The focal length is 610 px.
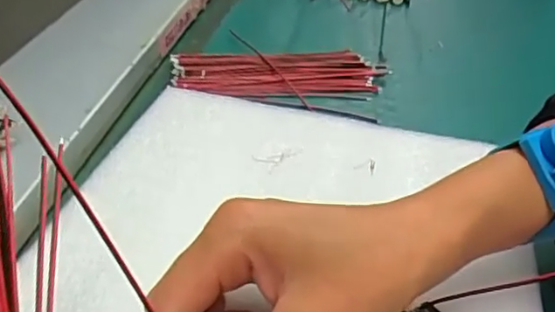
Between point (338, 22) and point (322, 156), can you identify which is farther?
point (338, 22)

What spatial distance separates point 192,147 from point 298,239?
155mm

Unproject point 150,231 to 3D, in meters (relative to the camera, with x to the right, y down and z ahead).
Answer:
(-0.058, 0.035, 0.283)

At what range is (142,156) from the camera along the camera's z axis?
1.070 feet

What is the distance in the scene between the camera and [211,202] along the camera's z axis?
0.303m

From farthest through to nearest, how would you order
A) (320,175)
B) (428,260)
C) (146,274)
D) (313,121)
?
(313,121) → (320,175) → (146,274) → (428,260)

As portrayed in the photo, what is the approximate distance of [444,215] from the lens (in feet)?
0.680

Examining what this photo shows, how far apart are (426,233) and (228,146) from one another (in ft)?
0.511

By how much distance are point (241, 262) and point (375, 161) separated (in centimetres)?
15.9

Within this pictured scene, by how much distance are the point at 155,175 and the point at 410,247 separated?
15.7 cm

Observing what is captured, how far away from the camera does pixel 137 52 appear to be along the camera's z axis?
1.335 ft

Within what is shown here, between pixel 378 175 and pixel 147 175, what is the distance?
122 millimetres

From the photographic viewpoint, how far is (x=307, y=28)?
506mm

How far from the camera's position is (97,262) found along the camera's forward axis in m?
0.264

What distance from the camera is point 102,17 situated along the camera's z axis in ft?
1.490

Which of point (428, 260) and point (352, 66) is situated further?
point (352, 66)

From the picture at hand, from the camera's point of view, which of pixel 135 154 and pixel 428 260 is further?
pixel 135 154

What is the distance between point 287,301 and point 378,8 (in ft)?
1.357

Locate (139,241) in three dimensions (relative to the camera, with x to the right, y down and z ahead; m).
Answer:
(-0.062, 0.039, 0.276)

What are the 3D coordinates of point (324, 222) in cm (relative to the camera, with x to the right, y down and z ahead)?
(1.6, 2.2, 20.0)

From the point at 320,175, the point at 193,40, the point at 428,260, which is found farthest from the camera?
the point at 193,40

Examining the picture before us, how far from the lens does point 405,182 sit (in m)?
0.324

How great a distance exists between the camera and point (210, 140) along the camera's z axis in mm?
339
